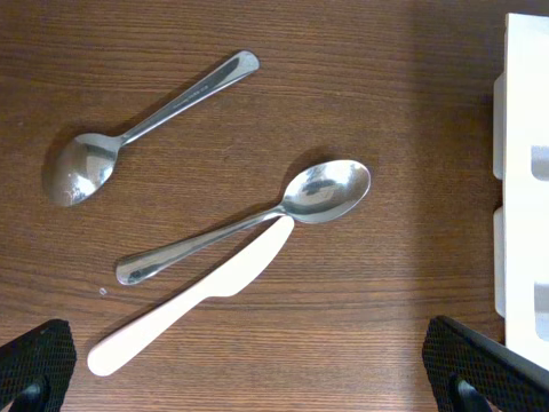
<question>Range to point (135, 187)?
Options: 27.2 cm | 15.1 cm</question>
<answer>27.2 cm</answer>
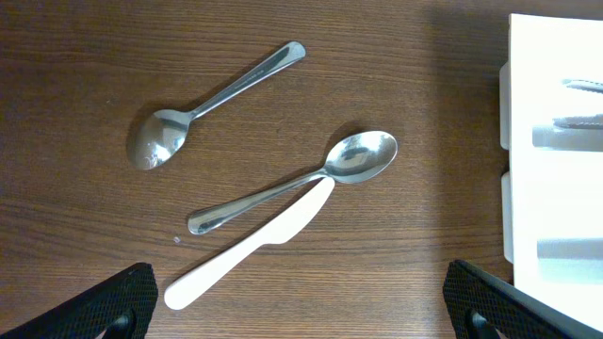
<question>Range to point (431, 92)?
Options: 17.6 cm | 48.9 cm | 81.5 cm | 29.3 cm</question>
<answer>29.3 cm</answer>
